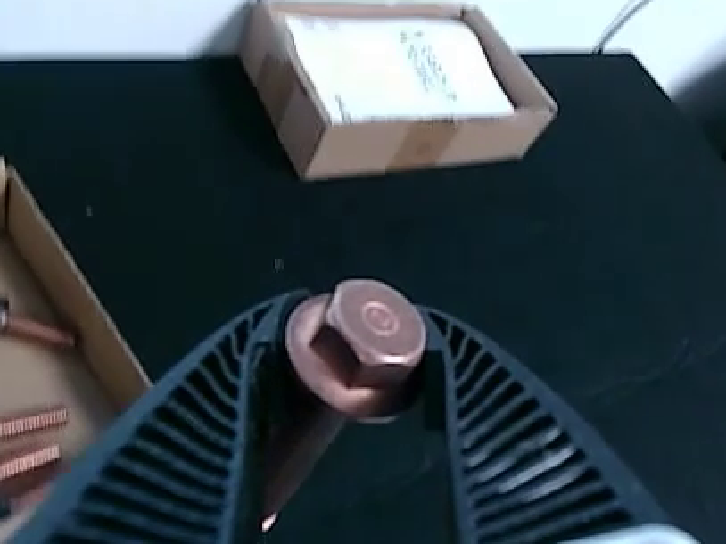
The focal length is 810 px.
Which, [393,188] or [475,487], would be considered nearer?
[475,487]

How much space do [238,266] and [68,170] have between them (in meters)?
0.112

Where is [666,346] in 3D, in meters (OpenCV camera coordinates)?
(0.217, 0.054, 0.575)

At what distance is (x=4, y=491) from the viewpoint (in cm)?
36.4

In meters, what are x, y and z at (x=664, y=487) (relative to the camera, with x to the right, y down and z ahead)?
(0.181, 0.129, 0.489)

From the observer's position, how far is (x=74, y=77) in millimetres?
529

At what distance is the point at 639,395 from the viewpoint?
1.753 ft

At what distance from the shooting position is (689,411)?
1.775 ft

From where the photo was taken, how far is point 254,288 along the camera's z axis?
0.476m

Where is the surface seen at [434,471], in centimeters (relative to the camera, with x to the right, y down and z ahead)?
(3.8, 10.5, 43.8)

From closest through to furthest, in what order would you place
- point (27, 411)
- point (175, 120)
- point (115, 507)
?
1. point (115, 507)
2. point (27, 411)
3. point (175, 120)

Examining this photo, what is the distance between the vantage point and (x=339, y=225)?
530mm

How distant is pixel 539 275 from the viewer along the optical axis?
575mm

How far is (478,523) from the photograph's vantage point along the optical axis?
0.290ft

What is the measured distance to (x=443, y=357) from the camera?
113mm

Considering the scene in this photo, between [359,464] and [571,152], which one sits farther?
[571,152]

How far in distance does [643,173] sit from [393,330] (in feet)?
2.138

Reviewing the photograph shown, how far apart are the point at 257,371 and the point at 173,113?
0.458 m

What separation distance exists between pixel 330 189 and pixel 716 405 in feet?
1.000

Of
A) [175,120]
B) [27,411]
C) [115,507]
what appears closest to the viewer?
[115,507]

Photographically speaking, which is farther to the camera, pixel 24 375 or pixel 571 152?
pixel 571 152

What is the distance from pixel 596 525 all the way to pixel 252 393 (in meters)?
0.047
